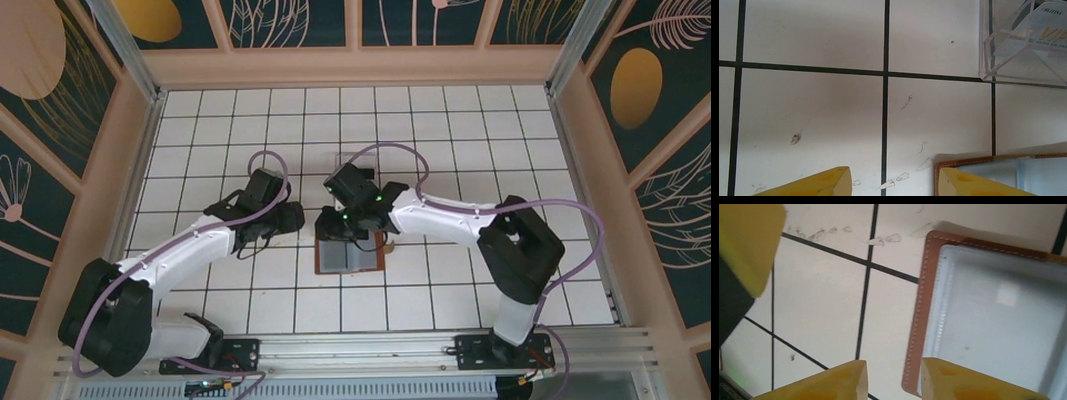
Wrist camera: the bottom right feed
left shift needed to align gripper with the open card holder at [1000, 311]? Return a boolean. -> false
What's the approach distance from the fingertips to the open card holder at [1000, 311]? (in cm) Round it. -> about 4 cm
